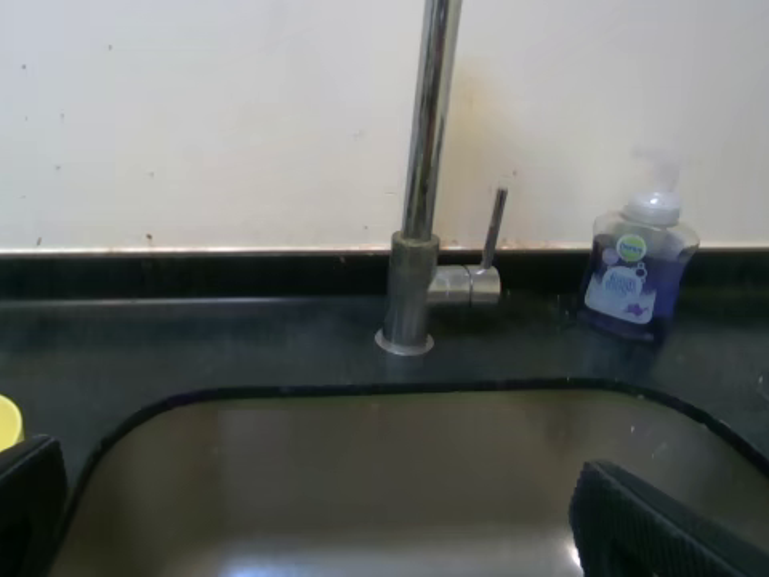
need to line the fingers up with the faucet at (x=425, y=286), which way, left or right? right
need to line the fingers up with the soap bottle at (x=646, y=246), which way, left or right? right
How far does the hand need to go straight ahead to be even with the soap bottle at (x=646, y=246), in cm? 31.2
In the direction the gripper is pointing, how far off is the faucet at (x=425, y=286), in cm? 26.3
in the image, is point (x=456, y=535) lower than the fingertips yes
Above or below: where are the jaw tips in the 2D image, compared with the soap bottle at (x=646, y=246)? below
